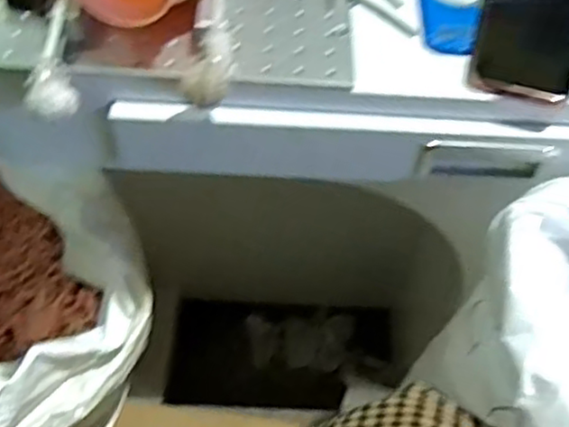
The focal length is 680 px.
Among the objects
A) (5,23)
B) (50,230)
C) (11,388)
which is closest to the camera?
(5,23)

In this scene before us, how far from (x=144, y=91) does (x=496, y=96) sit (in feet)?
0.91

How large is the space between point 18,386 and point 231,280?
1.576 feet

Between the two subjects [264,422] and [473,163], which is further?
[264,422]

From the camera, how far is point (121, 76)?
1.704 feet

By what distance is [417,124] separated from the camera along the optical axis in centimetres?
53.8

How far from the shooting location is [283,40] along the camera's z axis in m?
0.55

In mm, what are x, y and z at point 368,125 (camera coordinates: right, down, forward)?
(67, -71, 545)

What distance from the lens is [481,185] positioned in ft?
2.22

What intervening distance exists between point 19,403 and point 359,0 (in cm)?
48.2

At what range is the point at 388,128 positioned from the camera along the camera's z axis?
21.35 inches

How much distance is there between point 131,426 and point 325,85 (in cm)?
57.7

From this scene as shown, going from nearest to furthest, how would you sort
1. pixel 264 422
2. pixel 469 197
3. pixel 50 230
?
pixel 469 197
pixel 264 422
pixel 50 230

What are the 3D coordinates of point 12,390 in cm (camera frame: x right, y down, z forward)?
(-25.0, 16.2, 61.9)

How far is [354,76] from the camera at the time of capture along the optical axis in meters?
0.53

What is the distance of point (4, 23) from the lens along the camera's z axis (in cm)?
53.4

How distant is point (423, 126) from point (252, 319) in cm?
66.2

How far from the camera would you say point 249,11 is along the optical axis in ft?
1.86

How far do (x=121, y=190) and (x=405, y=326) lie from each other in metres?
0.49

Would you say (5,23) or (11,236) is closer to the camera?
(5,23)

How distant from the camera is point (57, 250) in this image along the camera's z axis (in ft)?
3.44

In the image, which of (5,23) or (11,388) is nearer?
(5,23)

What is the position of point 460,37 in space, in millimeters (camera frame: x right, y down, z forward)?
(148, -148, 570)
